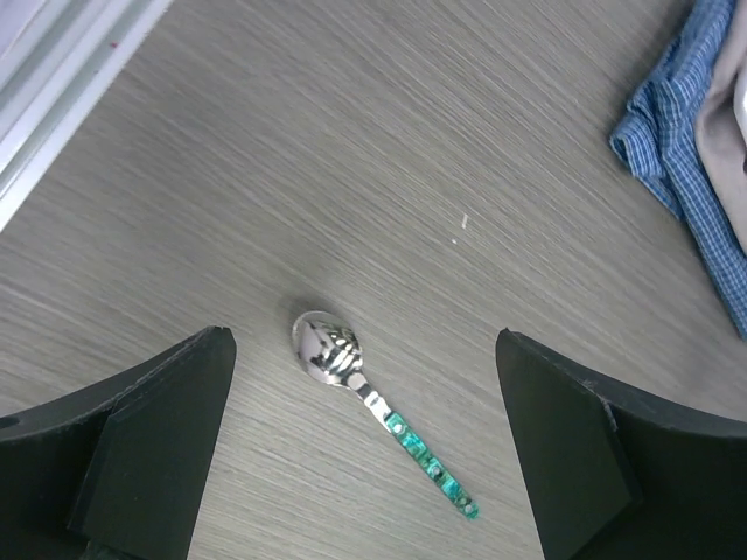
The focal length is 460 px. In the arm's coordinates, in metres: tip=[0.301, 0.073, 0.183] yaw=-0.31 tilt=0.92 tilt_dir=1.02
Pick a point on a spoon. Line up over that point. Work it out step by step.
Spoon: at (325, 343)
Going straight down, the gripper lands at: (291, 311)
Gap right in the picture ≈ 0.017 m
Gap up in the picture ≈ -0.019 m
Picture right, in the arm's axes = (cos(yaw), sin(yaw)) = (cos(-0.31), sin(-0.31)) = (0.952, -0.305)
Picture up, in the arm's axes = (-sin(yaw), cos(yaw)) = (0.305, 0.952)
Move = gap right * picture right + gap up * picture up = 0.017 * (0.952, -0.305) + (-0.019) * (0.305, 0.952) = (0.010, -0.023) m
Goal = tip + move = (0.301, 0.073) + (0.010, -0.023) = (0.311, 0.050) m
Distance to move = sqrt(0.010^2 + (-0.023)^2) = 0.025 m
Already lined up (within 0.02 m)? 0.025 >= 0.02, so no
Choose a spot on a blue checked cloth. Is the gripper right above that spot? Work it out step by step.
Blue checked cloth: at (651, 140)
Going straight down, the gripper lands at: (291, 311)
Gap right in the picture ≈ 0.287 m
Gap up in the picture ≈ 0.135 m
Picture right, in the arm's axes = (cos(yaw), sin(yaw)) = (cos(-0.31), sin(-0.31)) = (0.952, -0.305)
Picture up, in the arm's axes = (-sin(yaw), cos(yaw)) = (0.305, 0.952)
Move = gap right * picture right + gap up * picture up = 0.287 * (0.952, -0.305) + 0.135 * (0.305, 0.952) = (0.314, 0.041) m
Goal = tip + move = (0.301, 0.073) + (0.314, 0.041) = (0.615, 0.114) m
Distance to move = sqrt(0.314^2 + 0.041^2) = 0.317 m
Lined up (within 0.02 m)? 0.317 >= 0.02, so no
